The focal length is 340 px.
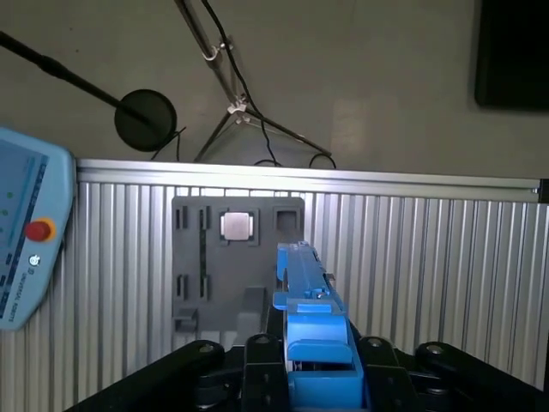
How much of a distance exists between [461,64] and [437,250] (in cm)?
114.2

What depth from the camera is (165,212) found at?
1.756ft

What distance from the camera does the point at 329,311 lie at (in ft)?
0.390

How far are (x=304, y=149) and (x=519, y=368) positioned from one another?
957mm

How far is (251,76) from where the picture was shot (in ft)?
4.315

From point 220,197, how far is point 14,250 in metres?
0.317

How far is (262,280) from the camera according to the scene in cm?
52.9

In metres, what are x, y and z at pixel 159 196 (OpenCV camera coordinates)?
(-0.181, -0.022, 0.538)

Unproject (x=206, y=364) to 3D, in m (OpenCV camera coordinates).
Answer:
(-0.021, 0.049, 0.107)

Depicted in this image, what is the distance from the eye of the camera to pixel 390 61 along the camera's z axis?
4.392 ft

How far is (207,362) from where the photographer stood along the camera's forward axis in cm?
10.7

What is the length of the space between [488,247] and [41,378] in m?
0.745

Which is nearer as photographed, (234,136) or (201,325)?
(201,325)

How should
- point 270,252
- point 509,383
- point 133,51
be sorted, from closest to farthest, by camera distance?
point 509,383
point 270,252
point 133,51

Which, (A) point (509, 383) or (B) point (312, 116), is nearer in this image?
(A) point (509, 383)

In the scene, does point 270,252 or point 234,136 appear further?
point 234,136

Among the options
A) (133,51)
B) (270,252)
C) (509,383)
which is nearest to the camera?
(509,383)

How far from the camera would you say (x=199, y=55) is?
1291 mm

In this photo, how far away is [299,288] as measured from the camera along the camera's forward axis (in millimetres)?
150

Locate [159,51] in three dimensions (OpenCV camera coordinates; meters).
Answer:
(-0.435, -0.606, 1.286)

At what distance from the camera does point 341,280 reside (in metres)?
0.546

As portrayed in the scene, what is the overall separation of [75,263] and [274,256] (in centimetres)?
31.3

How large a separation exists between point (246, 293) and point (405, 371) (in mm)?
425
